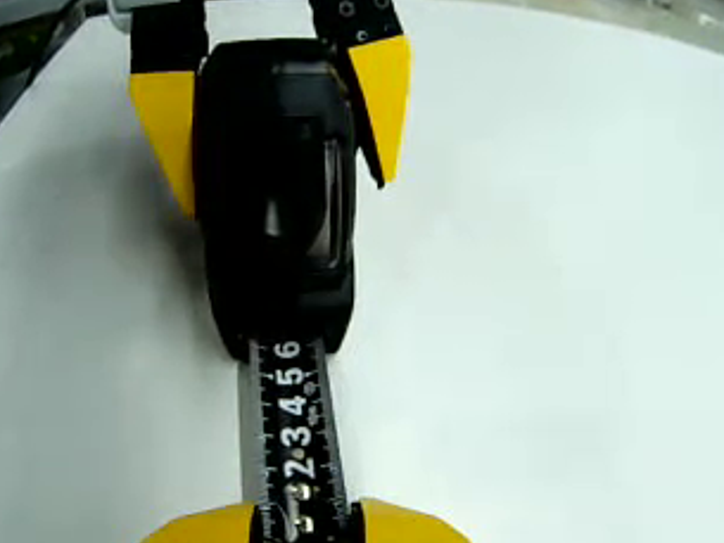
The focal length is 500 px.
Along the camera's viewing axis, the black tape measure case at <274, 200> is 5.0 inches out.
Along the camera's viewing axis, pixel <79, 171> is 9.0 inches out.
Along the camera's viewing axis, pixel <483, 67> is 13.5 inches out.
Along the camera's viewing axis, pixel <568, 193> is 9.6 inches out.
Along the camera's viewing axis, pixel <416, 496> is 5.3 inches out.
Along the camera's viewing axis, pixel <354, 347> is 6.6 inches out.
